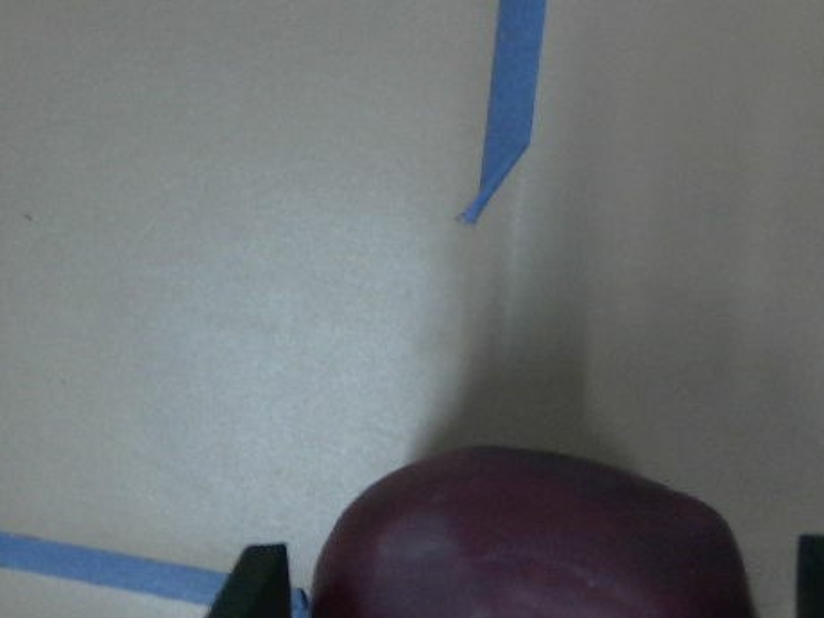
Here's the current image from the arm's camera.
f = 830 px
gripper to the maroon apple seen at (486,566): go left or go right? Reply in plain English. I'd say left.
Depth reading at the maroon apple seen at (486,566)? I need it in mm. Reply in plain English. Looks like 139 mm.
